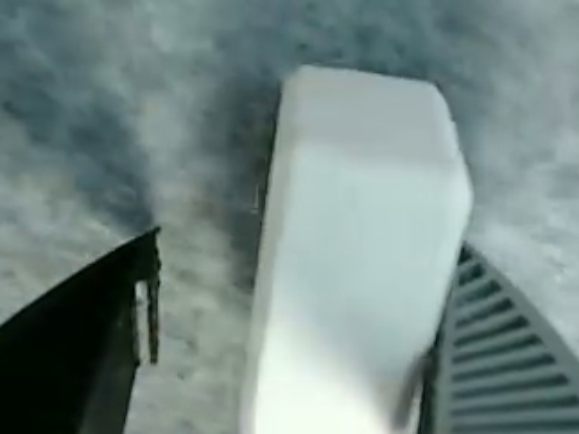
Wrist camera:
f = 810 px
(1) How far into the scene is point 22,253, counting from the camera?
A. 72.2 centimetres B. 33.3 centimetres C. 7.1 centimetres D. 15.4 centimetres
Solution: D
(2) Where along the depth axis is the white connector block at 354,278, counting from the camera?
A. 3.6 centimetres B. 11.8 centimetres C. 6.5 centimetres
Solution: B
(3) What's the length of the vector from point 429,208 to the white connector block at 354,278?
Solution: 1.5 centimetres
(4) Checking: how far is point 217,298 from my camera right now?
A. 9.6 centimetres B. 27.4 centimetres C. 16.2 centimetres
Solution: C
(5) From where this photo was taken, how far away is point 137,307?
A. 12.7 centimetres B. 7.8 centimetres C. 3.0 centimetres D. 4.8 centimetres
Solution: A
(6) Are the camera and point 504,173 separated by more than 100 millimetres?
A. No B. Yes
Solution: B
